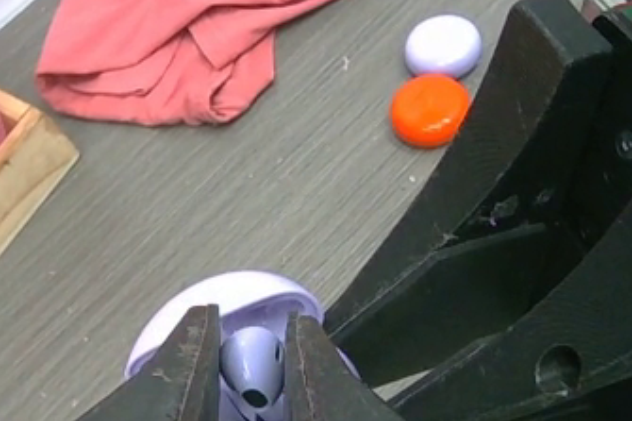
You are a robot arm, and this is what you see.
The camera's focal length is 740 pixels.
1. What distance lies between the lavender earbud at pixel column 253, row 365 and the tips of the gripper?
My estimate: 0.008 m.
